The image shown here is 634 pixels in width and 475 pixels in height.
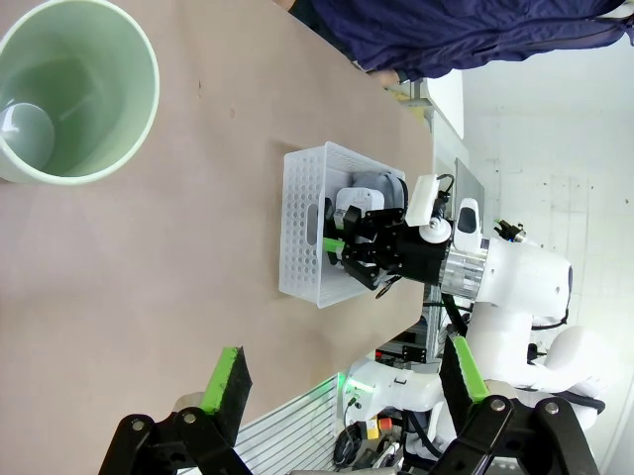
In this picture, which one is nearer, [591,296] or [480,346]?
[480,346]

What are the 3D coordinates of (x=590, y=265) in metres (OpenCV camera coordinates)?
(2.552, 0.097, 2.767)

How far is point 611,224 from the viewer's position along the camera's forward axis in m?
2.598

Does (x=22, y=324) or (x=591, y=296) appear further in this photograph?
(x=591, y=296)

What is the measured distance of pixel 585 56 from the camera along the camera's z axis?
7.796 feet

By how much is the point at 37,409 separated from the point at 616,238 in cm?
383.1

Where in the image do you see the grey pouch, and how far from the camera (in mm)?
[378, 184], 613 mm

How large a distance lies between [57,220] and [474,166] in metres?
3.612

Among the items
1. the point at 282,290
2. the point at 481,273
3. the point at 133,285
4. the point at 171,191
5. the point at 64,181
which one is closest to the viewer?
the point at 64,181

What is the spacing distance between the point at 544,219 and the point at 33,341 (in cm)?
365.9

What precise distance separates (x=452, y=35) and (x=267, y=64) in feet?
1.012

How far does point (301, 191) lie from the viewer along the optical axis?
46.5 centimetres

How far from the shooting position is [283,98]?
47.0cm

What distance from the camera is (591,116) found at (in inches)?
99.40

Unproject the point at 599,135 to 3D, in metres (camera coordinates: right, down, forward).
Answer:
(2.587, -1.132, 2.521)

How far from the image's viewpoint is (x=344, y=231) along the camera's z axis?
49.1cm

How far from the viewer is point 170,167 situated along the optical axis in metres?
0.336

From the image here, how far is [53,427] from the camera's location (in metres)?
0.233
